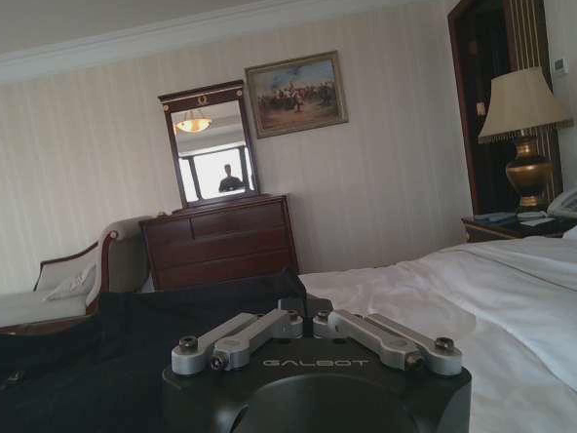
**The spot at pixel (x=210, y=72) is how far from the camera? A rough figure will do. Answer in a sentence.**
That's 3.3 meters.

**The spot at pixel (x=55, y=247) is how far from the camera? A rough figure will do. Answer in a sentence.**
That's 3.5 meters.

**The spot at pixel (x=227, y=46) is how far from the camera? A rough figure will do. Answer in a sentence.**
That's 3.3 meters.

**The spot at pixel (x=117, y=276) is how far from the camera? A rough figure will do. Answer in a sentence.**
That's 2.9 meters.

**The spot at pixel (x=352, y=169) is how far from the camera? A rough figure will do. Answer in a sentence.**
That's 3.3 meters.

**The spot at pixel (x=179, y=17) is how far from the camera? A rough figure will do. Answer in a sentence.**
That's 3.2 meters.

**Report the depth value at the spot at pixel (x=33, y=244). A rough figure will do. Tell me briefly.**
3.5 meters, roughly.

